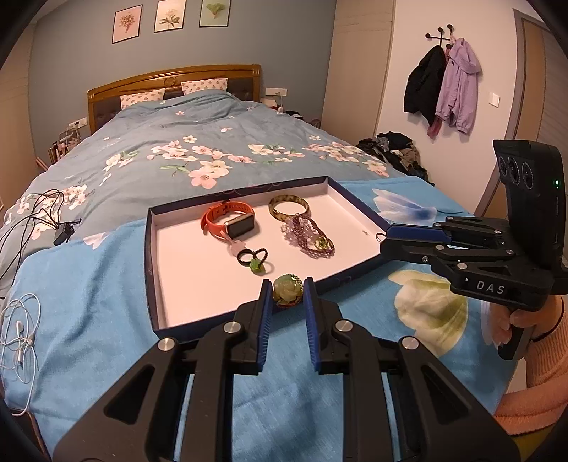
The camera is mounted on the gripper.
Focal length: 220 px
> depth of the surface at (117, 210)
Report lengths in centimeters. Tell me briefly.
About 37.2 centimeters.
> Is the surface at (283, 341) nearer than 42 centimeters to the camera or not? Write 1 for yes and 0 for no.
1
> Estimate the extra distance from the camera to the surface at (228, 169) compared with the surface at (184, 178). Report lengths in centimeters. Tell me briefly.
Depth difference is 8.0 centimeters.
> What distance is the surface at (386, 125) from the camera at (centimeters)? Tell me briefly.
Somewhere near 170.2 centimeters.
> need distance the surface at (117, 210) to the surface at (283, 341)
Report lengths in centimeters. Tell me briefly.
Around 44.0 centimeters, point to point.
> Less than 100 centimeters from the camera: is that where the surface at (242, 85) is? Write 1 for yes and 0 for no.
0
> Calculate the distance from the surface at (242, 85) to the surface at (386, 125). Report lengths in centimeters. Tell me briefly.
Around 142.6 centimeters.
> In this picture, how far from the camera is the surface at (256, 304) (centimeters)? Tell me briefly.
Maybe 9.7 centimeters.
